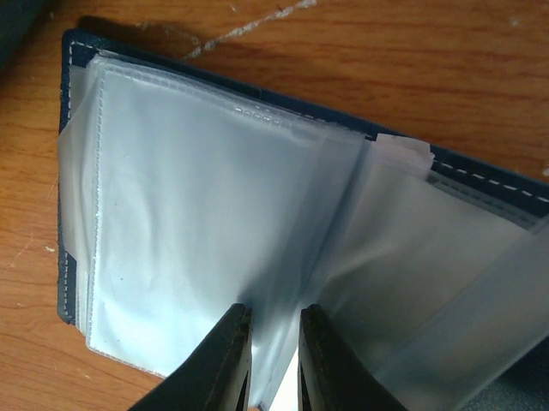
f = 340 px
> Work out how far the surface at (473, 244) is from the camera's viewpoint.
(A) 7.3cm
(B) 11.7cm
A
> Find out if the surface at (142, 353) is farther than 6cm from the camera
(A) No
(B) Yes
B
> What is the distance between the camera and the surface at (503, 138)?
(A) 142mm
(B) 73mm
B
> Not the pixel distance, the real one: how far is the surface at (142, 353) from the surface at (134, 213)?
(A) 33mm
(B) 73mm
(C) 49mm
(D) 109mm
C
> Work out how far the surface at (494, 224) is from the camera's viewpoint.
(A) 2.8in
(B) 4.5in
A
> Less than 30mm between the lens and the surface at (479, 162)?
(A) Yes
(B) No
B
